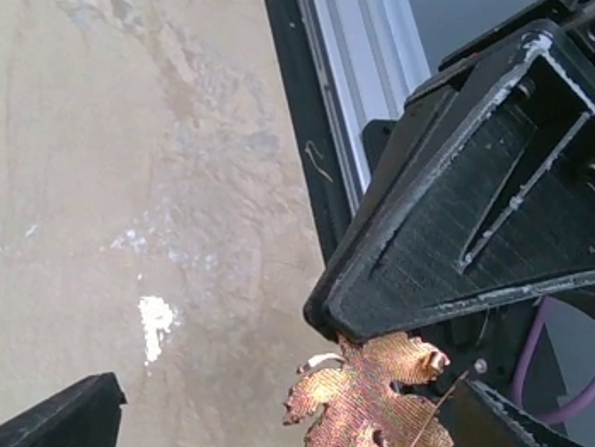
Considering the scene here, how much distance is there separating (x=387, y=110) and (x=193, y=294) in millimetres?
213

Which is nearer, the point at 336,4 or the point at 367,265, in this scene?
the point at 367,265

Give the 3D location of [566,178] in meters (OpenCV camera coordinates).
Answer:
(0.070, -0.012, 0.172)

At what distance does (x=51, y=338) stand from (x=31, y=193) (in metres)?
0.083

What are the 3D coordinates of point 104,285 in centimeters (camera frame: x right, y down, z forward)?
(-10.5, 3.5, 36.6)

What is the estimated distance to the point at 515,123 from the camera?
16.9 cm

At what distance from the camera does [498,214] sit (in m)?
0.161

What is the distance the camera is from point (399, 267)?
0.499 feet

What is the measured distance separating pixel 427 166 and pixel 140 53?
12.95 inches

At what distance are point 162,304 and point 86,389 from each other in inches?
9.79

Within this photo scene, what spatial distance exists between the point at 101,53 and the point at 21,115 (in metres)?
0.069

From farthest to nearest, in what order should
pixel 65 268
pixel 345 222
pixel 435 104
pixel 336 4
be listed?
1. pixel 336 4
2. pixel 345 222
3. pixel 65 268
4. pixel 435 104

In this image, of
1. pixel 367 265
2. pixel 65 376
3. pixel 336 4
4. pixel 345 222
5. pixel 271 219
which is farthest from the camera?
pixel 336 4

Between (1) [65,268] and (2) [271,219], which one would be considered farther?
(2) [271,219]

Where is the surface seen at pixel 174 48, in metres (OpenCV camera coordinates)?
(-0.081, -0.115, 0.455)

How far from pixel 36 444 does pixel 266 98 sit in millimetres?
385

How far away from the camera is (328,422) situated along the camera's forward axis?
0.451 feet

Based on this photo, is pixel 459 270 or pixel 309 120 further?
pixel 309 120

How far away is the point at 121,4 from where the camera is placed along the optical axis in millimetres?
453

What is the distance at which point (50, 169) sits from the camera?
15.08 inches

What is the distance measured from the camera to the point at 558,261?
0.556ft

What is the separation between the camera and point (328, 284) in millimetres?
151

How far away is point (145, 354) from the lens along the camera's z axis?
35.9 cm
